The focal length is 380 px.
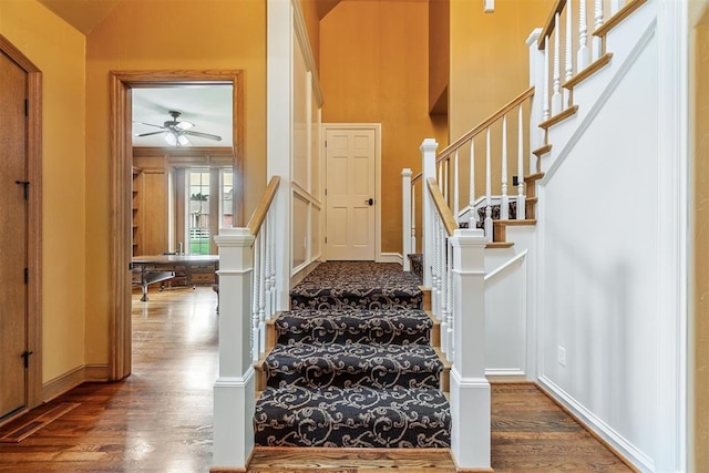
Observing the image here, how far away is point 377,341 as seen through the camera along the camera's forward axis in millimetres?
2477

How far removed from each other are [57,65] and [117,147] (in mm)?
642

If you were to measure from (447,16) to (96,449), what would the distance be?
507 cm

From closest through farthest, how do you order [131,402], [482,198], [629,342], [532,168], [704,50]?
[704,50] → [629,342] → [131,402] → [532,168] → [482,198]

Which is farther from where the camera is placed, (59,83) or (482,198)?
(482,198)

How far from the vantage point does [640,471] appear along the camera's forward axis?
1834mm

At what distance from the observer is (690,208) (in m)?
1.58

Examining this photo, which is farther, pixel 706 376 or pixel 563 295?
pixel 563 295

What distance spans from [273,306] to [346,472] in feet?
3.67

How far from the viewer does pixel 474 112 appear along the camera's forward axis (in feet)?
14.4

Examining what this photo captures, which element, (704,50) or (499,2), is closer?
(704,50)

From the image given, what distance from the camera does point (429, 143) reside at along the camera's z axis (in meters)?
2.97

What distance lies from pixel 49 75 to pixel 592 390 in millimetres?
4067

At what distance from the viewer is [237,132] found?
113 inches

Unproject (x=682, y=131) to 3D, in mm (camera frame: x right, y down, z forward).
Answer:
(1360, -436, 1590)

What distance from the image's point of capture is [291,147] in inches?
112

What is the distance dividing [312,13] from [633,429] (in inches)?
182

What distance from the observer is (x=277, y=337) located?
8.11ft

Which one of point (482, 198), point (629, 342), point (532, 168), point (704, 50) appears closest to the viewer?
point (704, 50)

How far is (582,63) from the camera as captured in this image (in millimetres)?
2436

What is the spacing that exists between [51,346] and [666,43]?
393cm

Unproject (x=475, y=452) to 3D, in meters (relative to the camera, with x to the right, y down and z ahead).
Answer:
(0.58, 1.03, 1.84)

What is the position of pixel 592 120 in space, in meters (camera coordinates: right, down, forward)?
(1.42, -0.69, 2.29)
